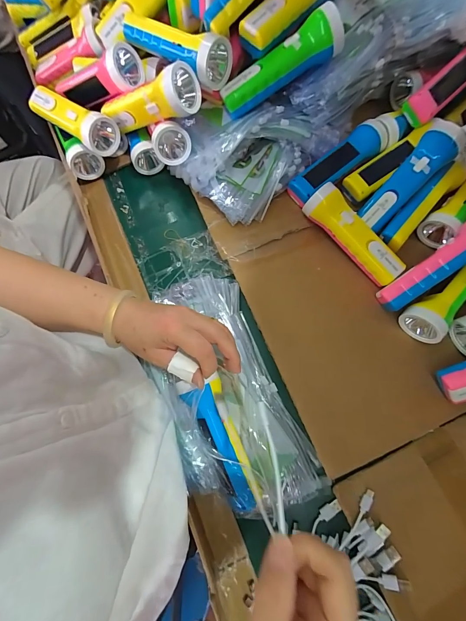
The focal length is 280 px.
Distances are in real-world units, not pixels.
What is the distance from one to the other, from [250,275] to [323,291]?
0.361 feet

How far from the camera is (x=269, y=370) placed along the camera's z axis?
377 mm

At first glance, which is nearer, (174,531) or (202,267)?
(174,531)

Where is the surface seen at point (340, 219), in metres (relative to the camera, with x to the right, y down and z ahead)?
(0.150, -0.127, 0.394)

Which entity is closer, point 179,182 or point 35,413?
point 35,413

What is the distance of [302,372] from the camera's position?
385 mm

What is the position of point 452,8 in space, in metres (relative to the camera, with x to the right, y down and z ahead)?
(0.284, -0.390, 0.366)

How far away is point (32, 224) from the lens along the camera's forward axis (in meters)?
0.657

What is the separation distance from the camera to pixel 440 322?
0.350m

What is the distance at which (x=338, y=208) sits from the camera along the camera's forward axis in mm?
394

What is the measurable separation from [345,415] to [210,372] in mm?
204

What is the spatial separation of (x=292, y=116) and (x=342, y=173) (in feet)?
0.359

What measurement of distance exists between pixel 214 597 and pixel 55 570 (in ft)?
0.701

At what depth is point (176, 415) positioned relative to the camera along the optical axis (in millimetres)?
370

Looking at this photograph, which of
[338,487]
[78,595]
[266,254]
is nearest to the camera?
[78,595]

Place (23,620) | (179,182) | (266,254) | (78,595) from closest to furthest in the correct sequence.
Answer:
(23,620) → (78,595) → (266,254) → (179,182)

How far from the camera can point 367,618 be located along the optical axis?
12.20 inches

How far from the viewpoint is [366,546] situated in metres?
0.313

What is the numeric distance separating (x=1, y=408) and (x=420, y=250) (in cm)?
53.2

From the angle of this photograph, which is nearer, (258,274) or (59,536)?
(59,536)

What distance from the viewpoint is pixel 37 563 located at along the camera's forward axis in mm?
166

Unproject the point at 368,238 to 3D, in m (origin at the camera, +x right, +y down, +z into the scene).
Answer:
(0.189, -0.100, 0.394)

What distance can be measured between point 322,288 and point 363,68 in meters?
0.294
